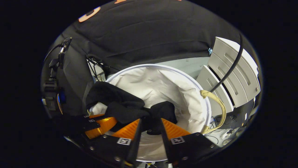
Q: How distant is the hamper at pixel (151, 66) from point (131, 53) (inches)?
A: 27.0
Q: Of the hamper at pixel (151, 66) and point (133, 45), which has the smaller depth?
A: hamper at pixel (151, 66)
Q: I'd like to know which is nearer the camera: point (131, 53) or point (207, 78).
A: point (207, 78)
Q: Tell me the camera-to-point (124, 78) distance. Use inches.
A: 12.8
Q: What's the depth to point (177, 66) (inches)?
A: 31.3
